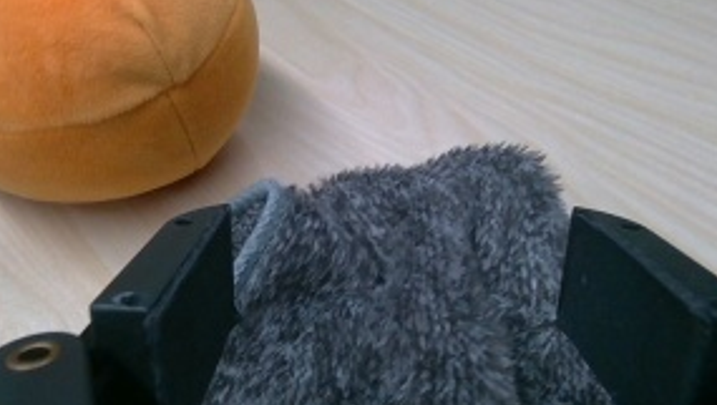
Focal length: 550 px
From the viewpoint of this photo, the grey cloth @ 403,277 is 14.4 centimeters away.
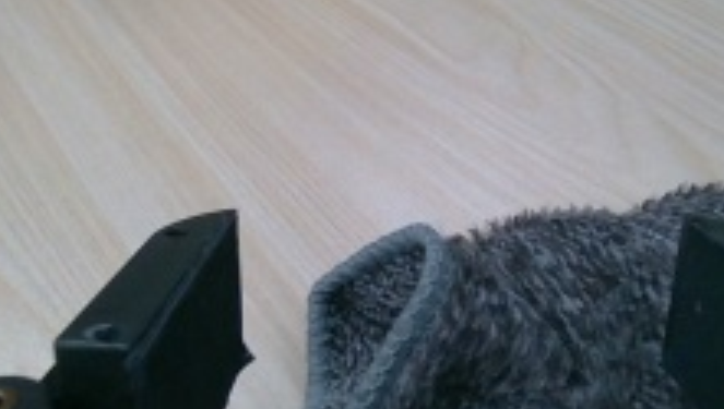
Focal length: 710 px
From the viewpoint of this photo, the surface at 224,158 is 21.8 centimeters away.
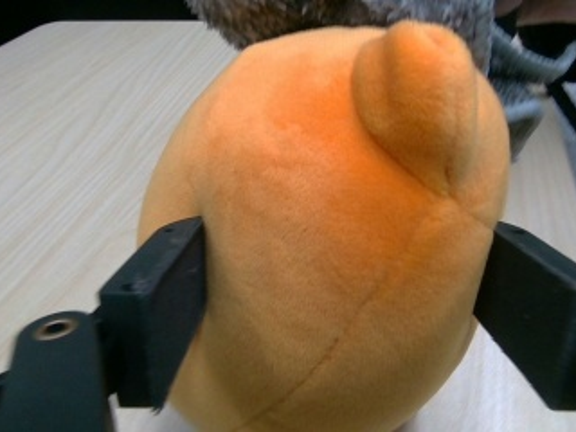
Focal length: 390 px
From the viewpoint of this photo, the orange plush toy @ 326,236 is 7.3 centimeters away.
